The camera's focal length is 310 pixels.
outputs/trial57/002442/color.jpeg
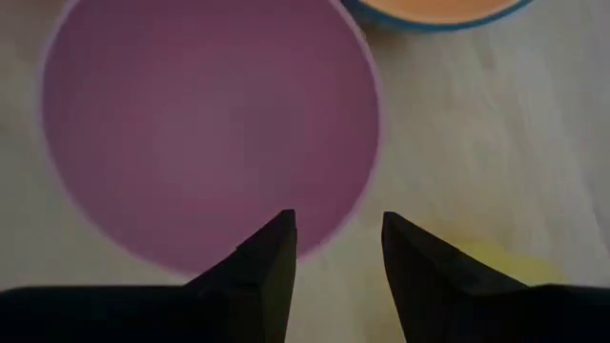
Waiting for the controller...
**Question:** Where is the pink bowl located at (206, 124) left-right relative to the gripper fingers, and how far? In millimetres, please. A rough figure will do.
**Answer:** 75 millimeters to the left

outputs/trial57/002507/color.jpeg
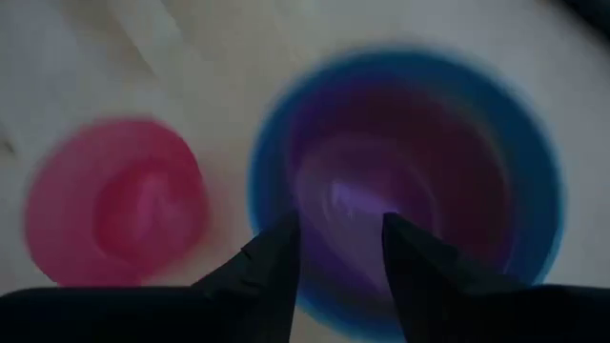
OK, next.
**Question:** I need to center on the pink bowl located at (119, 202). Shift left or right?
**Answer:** left

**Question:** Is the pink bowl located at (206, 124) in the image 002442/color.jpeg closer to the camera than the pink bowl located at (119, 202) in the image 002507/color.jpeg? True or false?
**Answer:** true

